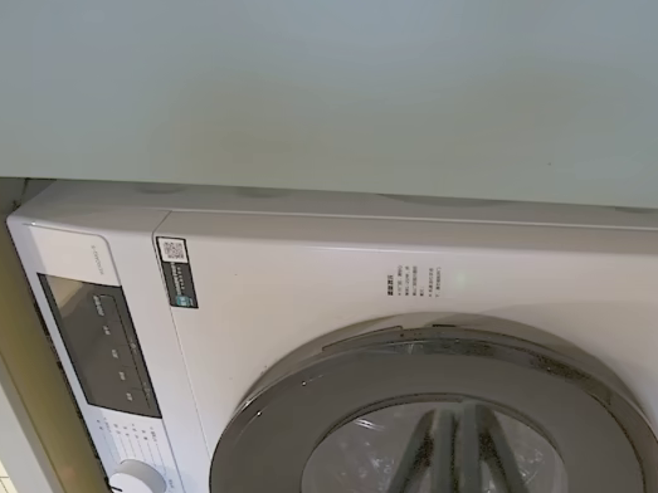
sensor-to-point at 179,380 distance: 613 millimetres
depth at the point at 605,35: 437 millimetres
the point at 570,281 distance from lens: 518 millimetres
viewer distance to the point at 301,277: 546 millimetres
